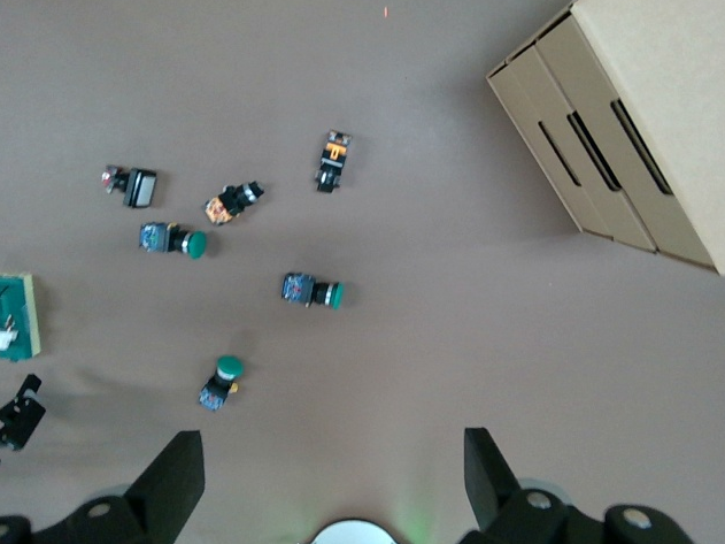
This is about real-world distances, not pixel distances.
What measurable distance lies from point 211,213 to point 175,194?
68 mm

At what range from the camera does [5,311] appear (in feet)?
1.957

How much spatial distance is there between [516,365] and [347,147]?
39.1cm

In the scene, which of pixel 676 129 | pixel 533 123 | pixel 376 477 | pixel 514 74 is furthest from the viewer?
pixel 376 477

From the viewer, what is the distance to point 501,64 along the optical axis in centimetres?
49.4

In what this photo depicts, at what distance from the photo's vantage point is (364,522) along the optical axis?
2.312ft

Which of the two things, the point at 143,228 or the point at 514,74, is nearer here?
the point at 514,74

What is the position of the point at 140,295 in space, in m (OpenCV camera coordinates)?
(-0.317, 0.033, 0.634)

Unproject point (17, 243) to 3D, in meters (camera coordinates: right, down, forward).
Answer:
(-0.484, -0.040, 0.620)

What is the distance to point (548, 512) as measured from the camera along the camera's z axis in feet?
0.325

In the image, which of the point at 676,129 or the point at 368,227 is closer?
the point at 676,129

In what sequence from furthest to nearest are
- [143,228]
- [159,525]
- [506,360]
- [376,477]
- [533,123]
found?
1. [376,477]
2. [506,360]
3. [143,228]
4. [533,123]
5. [159,525]

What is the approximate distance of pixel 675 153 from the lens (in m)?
0.332

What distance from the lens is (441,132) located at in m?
0.575

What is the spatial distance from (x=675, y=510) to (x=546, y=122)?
2.144 ft

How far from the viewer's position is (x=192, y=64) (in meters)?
0.563

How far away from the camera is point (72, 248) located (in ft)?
2.035

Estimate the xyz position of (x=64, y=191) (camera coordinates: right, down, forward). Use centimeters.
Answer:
(-40.6, -11.0, 60.3)

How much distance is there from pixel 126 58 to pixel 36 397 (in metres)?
0.518

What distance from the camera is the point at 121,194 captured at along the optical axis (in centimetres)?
60.2

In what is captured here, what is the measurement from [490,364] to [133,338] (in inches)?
20.61

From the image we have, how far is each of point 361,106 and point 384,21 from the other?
104 millimetres

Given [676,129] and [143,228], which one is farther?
[143,228]
